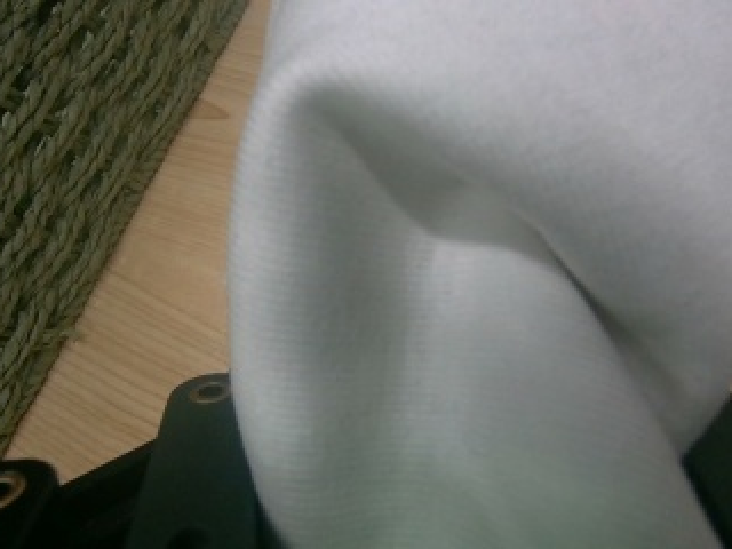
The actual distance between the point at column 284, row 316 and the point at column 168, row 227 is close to 11.5 cm.
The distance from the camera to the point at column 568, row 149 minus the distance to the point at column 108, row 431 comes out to -9.1 cm.
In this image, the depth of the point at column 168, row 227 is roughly 15.8 cm.
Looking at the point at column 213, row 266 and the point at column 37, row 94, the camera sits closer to the point at column 37, row 94.
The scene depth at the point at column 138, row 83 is 14.7 cm.
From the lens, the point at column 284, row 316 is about 5.7 cm away.
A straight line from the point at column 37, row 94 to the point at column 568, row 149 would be 12.5 cm long.
